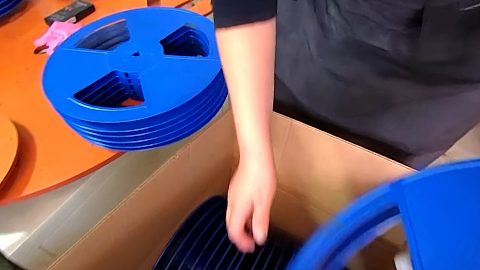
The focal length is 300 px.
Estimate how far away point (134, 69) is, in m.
0.542
